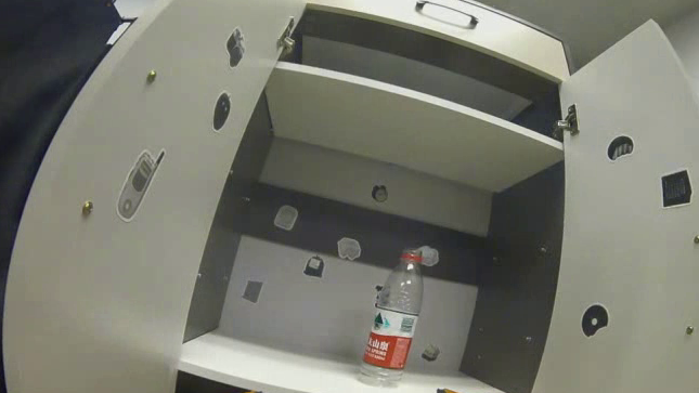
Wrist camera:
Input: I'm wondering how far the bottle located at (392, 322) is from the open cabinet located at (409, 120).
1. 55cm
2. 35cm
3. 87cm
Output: 2.
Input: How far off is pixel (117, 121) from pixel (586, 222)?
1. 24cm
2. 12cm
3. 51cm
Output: 3.
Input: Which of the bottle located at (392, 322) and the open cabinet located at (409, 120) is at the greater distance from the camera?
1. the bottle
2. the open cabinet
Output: 2.
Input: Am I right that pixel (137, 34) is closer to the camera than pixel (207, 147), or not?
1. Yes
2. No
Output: 1.
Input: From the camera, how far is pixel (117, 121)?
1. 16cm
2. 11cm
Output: 1.
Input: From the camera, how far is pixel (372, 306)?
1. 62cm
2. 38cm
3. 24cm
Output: 1.
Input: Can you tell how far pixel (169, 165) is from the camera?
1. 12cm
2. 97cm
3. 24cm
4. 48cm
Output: 3.
